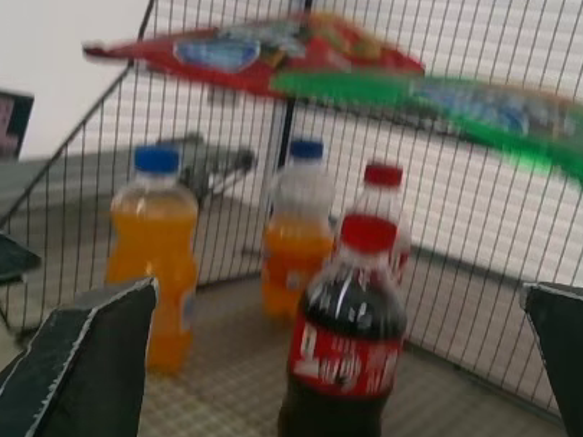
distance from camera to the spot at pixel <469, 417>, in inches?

15.2

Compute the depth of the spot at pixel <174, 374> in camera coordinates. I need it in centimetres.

38.5

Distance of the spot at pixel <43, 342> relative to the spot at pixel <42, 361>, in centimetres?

0.4

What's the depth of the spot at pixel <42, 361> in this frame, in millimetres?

67

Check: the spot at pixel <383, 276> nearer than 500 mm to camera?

yes

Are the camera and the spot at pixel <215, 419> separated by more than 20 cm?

yes

